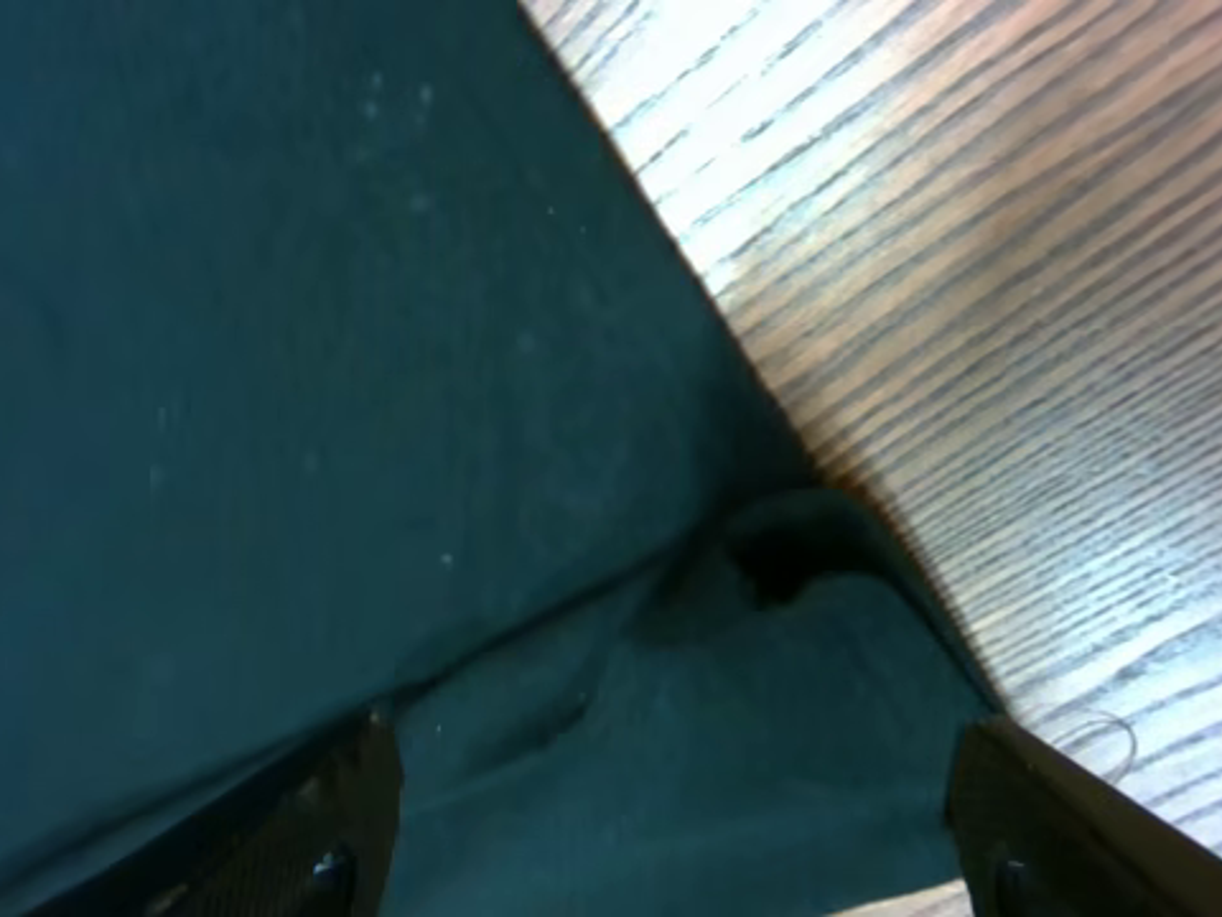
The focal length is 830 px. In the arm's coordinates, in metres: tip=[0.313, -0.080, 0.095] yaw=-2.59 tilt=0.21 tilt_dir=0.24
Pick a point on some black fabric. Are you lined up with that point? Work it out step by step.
Black fabric: pixel (332, 444)
Spot straight below the gripper: (765, 450)
Error right in the picture ≈ -0.113 m
Error up in the picture ≈ -0.009 m
Picture right, in the arm's axes = (cos(yaw), sin(yaw)) = (cos(-2.59), sin(-2.59)) = (-0.852, -0.524)
Picture up, in the arm's axes = (-sin(yaw), cos(yaw)) = (0.524, -0.852)
Move = error right × picture right + error up × picture up = -0.113 × (-0.852, -0.524) + (-0.009) × (0.524, -0.852) = (0.092, 0.067) m
Target = tip + move = (0.313, -0.080) + (0.092, 0.067) = (0.405, -0.013) m
Distance to move = √(0.092² + 0.067²) = 0.114 m
Lined up (within 0.02 m)? 0.114 ≥ 0.02, so no
